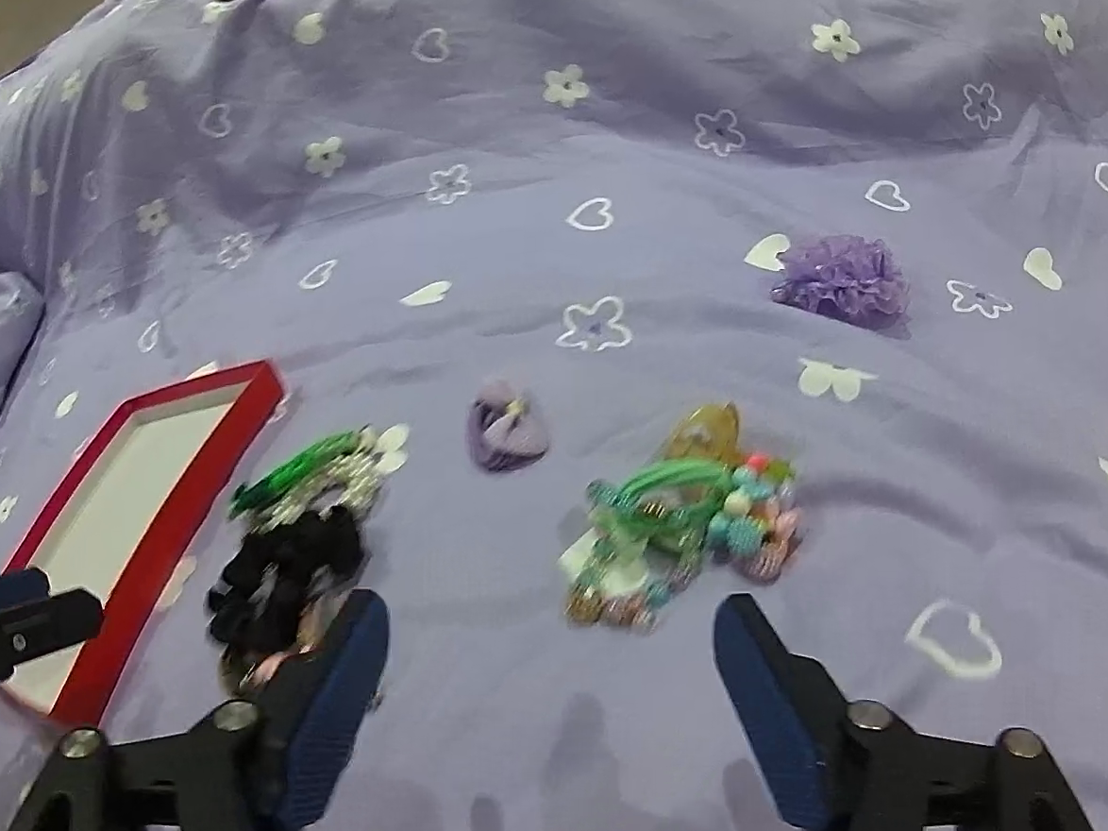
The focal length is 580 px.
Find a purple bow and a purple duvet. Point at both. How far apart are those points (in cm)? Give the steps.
Purple bow: at (506, 432), depth: about 27.5 cm
Purple duvet: at (532, 143), depth: about 47.3 cm
Offset in the image plane: about 26.7 cm
Depth offset = 47.3 - 27.5 = 19.8 cm
Straight-line distance = sqrt(offset in the image plane^2 + depth offset^2) = sqrt(26.7^2 + 19.8^2) = 33.2 cm
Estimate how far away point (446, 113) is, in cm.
48.2
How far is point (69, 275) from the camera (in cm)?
58.8
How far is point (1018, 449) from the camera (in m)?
0.184
